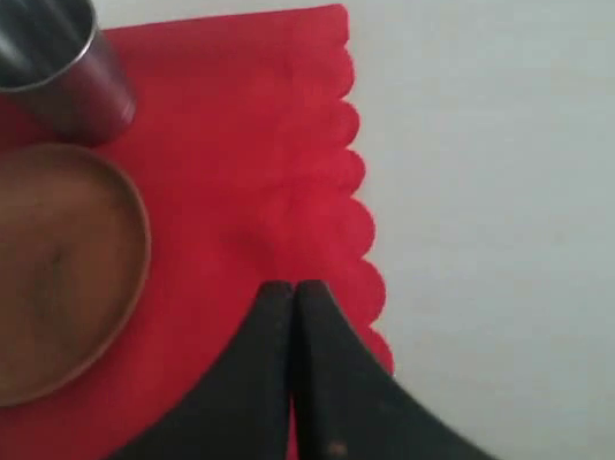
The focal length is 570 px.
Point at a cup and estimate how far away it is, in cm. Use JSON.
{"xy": [35, 48], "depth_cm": 34.6}
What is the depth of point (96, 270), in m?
0.312
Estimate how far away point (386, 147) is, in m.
0.337
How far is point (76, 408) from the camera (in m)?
0.285
